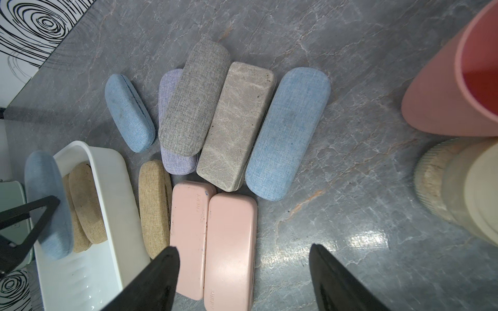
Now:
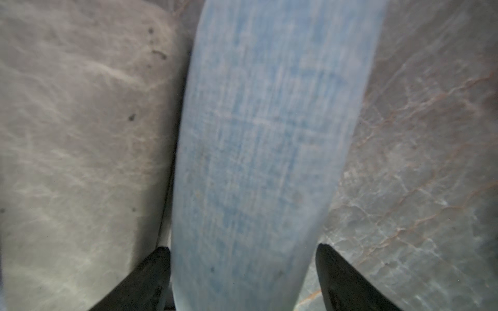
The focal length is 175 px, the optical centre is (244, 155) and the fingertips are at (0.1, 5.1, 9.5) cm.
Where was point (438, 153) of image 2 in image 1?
[370, 126]
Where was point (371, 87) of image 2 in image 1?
[338, 97]
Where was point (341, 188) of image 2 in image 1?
[325, 138]
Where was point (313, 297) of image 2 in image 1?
[310, 199]
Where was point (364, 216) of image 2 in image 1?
[337, 154]
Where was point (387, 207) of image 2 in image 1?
[348, 150]
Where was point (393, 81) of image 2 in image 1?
[347, 95]
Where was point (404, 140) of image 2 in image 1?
[354, 119]
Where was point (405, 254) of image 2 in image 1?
[360, 178]
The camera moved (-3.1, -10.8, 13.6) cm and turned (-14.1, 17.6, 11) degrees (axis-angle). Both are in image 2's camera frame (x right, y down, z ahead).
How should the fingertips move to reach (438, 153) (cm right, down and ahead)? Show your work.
Same point in image 1: (370, 126)
Lens distortion: small
Without the rotation = (370, 126) rotated by (14.1, -17.6, -11) degrees = (297, 69)
Shift in x = 297 - 438 = -141 px
Pixels from centre = 297 - 244 = 53 px
Depth = (focal length × move right - pixels from centre × move ahead) / shift = (175 × (-3.1) - 53 × 13.6) / (-141) = (-542.5 - 720.8) / (-141) = -1263.3 / (-141) = 9.0 cm
Right of the camera = (x - centre x) × depth / focal length = (438 - 244) × 9.0 / 175 = 10.0 cm
Down from the camera = (y - centre y) × depth / focal length = (153 - 155) × 9.0 / 175 = -0.1 cm
Offset = (right, down, depth) - fingertips = (10.0, -0.1, 9.0) - (0.1, 5.1, 9.5) = (9.9, -5.2, -0.5) cm
Between the fingers? no
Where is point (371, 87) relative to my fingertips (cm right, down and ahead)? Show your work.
Same point in image 1: (338, 97)
Lens distortion: small
Without the rotation = (338, 97) rotated by (14.1, -17.6, -11) degrees = (268, 40)
Shift in x = 268 - 371 = -103 px
Pixels from centre = 268 - 244 = 24 px
Depth = (focal length × move right - pixels from centre × move ahead) / shift = (175 × (-3.1) - 24 × 13.6) / (-103) = (-542.5 - 326.4) / (-103) = -868.9 / (-103) = 8.4 cm
Right of the camera ≈ 6.2 cm
Down from the camera ≈ -3.0 cm
Offset = (right, down, depth) - fingertips = (6.2, -3.0, 8.4) - (0.1, 5.1, 9.5) = (6.1, -8.1, -1.1) cm
Between the fingers? no
